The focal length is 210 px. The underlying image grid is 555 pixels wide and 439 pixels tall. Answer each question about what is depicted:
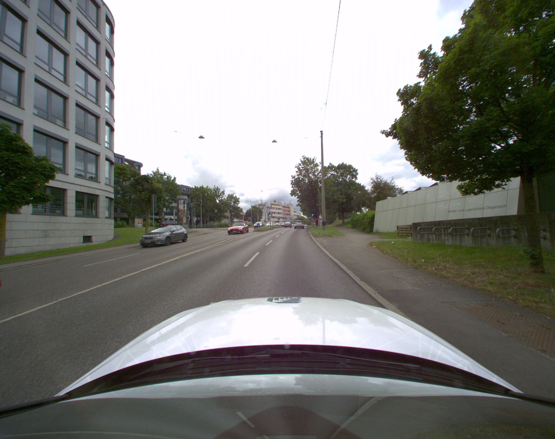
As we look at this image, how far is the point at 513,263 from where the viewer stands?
17.7 feet

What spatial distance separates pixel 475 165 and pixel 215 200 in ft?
231

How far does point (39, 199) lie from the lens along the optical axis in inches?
448

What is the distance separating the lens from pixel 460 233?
8.14 meters

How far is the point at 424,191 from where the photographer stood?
558 inches

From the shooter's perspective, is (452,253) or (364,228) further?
(364,228)

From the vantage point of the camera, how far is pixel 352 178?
40.8 m

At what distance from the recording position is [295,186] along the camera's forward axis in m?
36.2

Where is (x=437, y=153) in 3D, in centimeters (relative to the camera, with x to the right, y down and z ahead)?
(360, -147, 478)

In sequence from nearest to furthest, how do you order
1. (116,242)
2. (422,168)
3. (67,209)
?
1. (422,168)
2. (67,209)
3. (116,242)

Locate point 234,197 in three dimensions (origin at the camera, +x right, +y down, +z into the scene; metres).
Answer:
(-17.80, -7.84, 79.72)

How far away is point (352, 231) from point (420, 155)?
731 inches

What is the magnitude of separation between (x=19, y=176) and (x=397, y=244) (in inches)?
733

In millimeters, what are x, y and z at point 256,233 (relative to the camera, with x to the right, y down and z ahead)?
(-2856, 1752, 23565)

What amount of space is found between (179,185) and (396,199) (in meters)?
61.9

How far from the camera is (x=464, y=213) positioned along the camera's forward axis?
427 inches

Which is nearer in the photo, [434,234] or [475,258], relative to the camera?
[475,258]

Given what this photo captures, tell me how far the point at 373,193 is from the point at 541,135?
24.4 m

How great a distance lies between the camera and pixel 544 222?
6.49m

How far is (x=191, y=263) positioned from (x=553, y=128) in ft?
31.4

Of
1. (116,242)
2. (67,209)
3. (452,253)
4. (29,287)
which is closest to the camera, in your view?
(29,287)

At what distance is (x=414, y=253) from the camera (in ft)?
25.4

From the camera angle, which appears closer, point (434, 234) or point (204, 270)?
point (204, 270)
